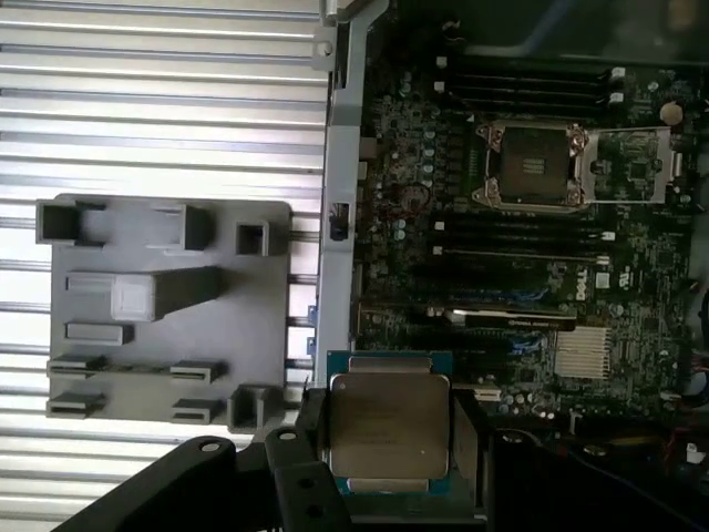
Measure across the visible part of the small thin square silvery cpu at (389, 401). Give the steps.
Physical span ≈ 5.1 cm
Edge pixels: (388, 492), (390, 351)
Apparent span = √((390 - 388)² + (492 - 351)²) = 141 px
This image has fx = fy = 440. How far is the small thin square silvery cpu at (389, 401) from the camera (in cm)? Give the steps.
Distance = focal length · physical span / apparent span = 440 · 5.1 / 141 = 15.9 cm
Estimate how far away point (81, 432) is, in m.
0.415
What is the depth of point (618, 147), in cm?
37.5
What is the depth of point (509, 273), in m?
0.380
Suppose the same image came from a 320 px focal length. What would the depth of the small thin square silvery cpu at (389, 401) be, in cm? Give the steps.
Distance = focal length · physical span / apparent span = 320 · 5.1 / 141 = 11.6 cm
